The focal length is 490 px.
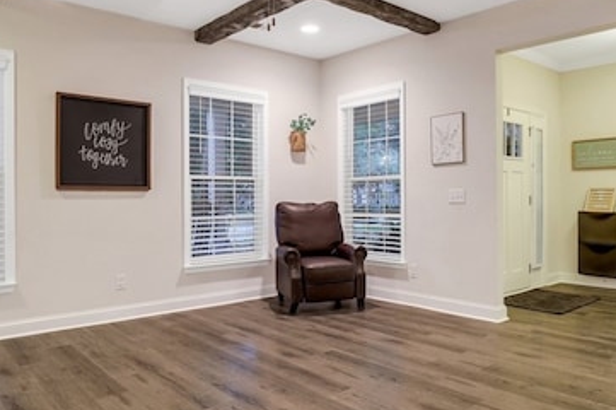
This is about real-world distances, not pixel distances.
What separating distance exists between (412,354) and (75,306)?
2.92 metres

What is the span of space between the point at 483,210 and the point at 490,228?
0.56 feet

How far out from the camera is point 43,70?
420cm

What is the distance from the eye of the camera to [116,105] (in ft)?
14.9

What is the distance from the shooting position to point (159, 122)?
4.81 m

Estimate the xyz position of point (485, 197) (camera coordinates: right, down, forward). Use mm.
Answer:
(1631, -67, 4406)

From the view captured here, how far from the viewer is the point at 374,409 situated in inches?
100

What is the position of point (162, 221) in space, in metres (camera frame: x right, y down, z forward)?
(-1.41, 0.16, 4.83)

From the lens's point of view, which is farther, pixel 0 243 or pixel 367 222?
pixel 367 222

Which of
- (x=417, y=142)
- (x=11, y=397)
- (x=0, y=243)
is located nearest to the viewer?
(x=11, y=397)

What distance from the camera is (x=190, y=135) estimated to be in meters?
5.03

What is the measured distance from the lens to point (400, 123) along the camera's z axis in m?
5.19

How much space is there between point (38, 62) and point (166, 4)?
1.17 metres

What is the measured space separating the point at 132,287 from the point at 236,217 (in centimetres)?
130

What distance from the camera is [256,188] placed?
554 cm

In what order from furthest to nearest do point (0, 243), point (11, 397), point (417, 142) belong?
1. point (417, 142)
2. point (0, 243)
3. point (11, 397)

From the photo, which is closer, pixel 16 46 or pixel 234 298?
pixel 16 46

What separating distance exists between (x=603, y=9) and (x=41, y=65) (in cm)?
451

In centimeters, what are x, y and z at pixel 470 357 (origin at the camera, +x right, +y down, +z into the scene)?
(112, 106, 332)

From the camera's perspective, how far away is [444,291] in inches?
187

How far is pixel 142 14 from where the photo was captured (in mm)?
4587

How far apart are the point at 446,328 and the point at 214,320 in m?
2.08

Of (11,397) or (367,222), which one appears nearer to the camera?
(11,397)
